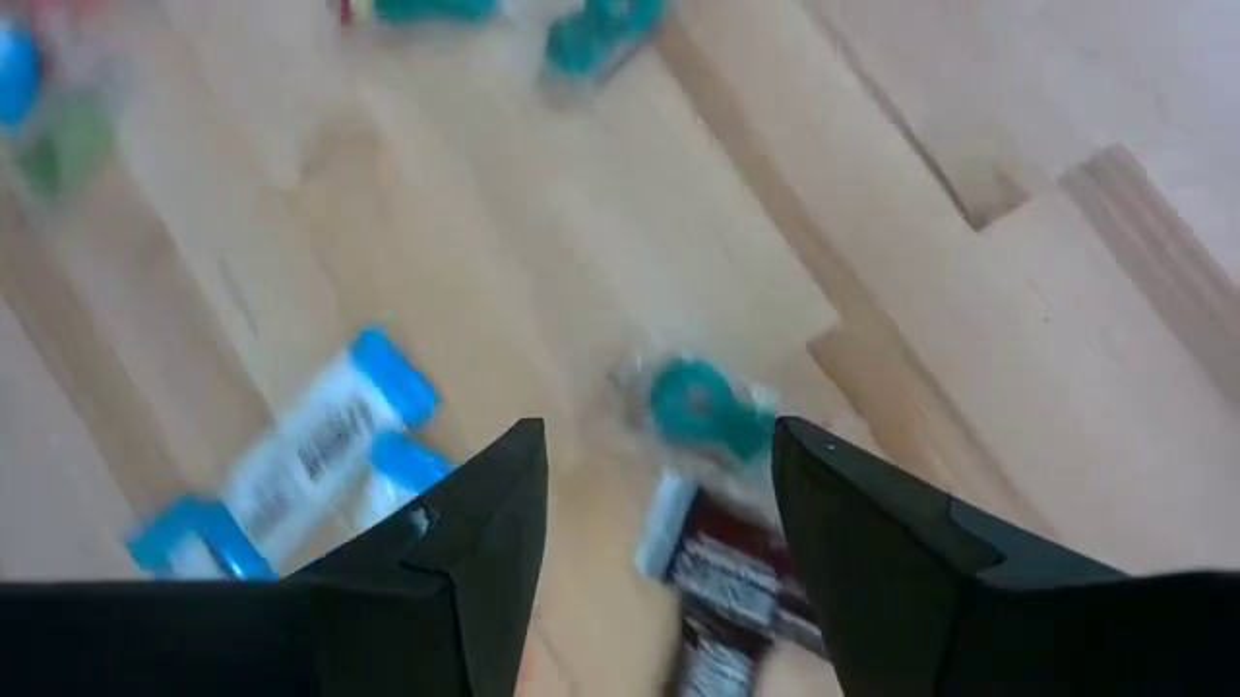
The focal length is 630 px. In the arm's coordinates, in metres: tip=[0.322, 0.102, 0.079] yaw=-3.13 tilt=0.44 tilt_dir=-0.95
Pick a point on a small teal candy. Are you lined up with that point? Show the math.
Small teal candy: at (704, 419)
Where the gripper would land: (723, 403)
Error right in the image ~ -0.006 m
Error up in the image ~ -0.005 m
Image right, in the arm's axes = (cos(yaw), sin(yaw)) = (cos(-3.13), sin(-3.13)) = (-1.000, -0.012)
Image up, in the arm's axes = (-sin(yaw), cos(yaw)) = (0.012, -1.000)
Move = error right * image right + error up * image up = -0.006 * (-1.000, -0.012) + (-0.005) * (0.012, -1.000) = (0.006, 0.005) m
New position = tip + move = (0.322, 0.102) + (0.006, 0.005) = (0.328, 0.107) m
Distance to move = sqrt(0.006**2 + 0.005**2) = 0.008 m
Lined up (within 0.02 m)? 0.008 < 0.02, so yes
